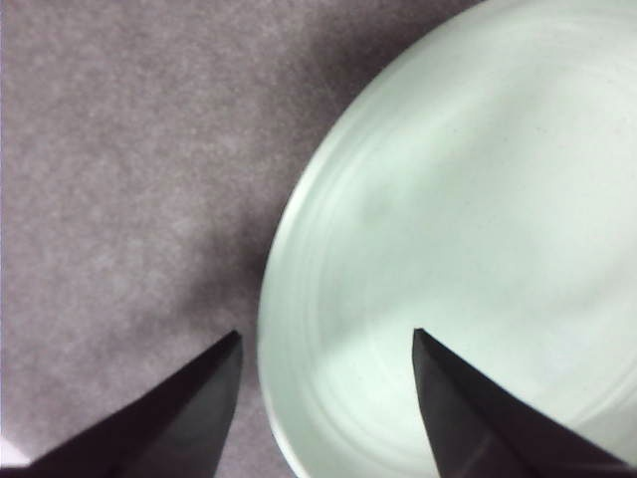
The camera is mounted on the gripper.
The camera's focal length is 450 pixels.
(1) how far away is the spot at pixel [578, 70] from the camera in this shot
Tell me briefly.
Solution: About 14.3 cm.
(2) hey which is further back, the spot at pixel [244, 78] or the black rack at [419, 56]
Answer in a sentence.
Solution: The camera can't see the black rack from here.
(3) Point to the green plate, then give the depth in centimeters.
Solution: [469, 229], 15.6 cm
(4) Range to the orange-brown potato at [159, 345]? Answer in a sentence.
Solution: I don't see an orange-brown potato.
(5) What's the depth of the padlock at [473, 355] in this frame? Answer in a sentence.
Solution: I can't find the padlock in this picture.
